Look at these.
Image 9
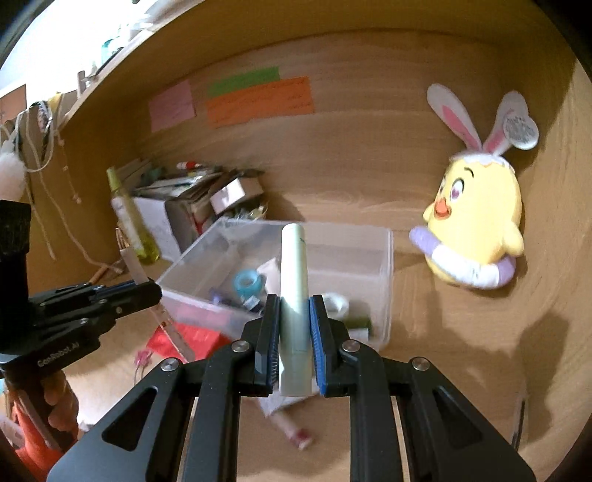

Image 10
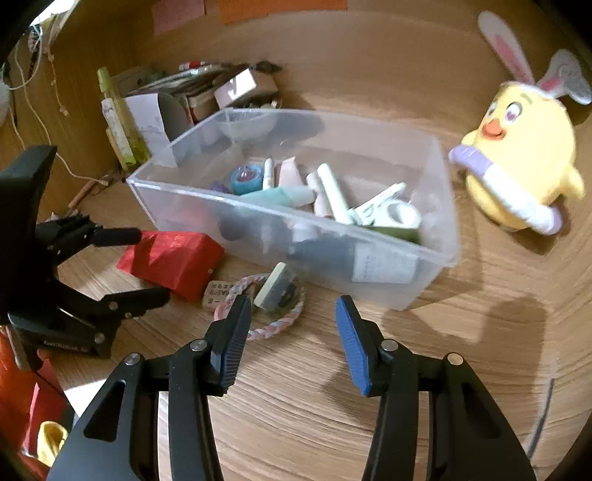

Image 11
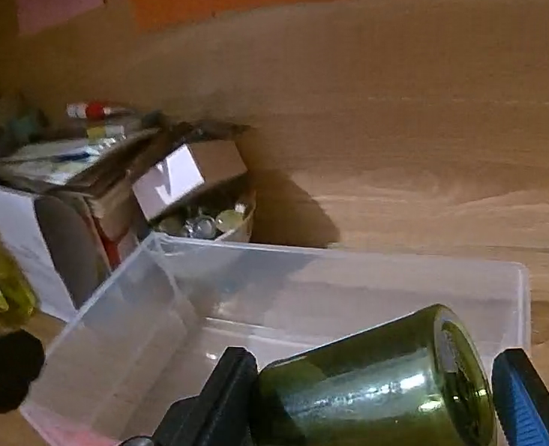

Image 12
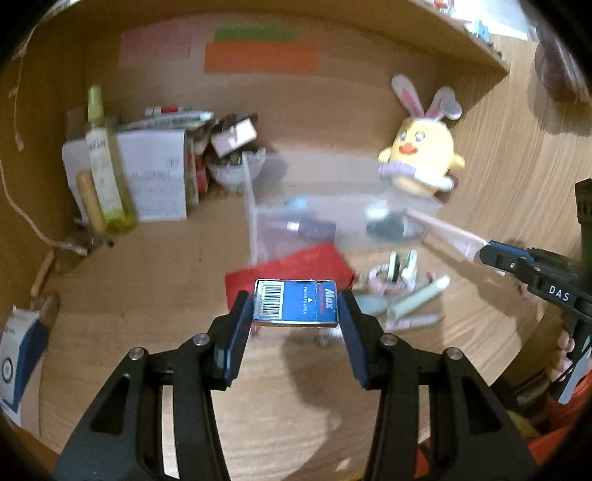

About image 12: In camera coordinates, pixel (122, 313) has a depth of 6.9 in.
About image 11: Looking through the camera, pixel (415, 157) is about 13.7 in away.
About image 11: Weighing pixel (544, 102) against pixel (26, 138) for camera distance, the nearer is pixel (544, 102).
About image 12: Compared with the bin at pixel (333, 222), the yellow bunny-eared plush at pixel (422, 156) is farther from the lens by 5.4 in.
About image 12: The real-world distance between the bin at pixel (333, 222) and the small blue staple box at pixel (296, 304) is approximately 5.4 in.
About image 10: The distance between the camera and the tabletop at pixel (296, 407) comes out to 4.7 in.
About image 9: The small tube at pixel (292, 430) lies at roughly 6.1 in from the camera.
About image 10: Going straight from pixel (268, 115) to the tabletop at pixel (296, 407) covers 11.1 in.
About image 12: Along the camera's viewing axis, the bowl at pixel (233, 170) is 13.4 in out.
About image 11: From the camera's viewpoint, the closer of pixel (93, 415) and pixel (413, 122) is pixel (93, 415).
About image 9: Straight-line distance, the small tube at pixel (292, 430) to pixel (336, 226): 9.3 in.
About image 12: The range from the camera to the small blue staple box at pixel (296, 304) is 4.7 in.
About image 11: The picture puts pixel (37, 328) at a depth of 16.0 in.
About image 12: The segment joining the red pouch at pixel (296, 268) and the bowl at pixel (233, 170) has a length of 8.0 in.
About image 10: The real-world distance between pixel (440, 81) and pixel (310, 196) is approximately 10.1 in.
